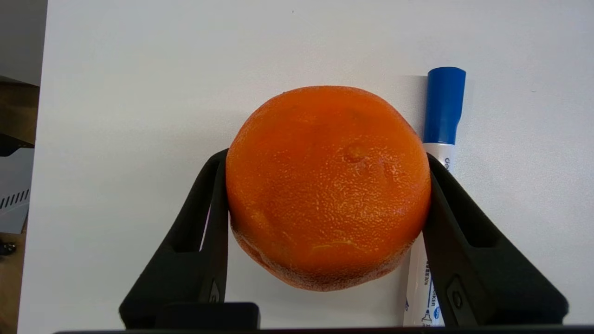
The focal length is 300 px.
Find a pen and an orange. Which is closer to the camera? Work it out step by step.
Pen: at (446, 78), depth ≈ 15.6 cm
Orange: at (328, 181), depth ≈ 8.2 cm
Comparison: 8.2 < 15.6
Closer to the camera: orange
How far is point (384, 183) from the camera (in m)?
0.083
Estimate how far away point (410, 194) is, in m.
0.087
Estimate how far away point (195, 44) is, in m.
0.182
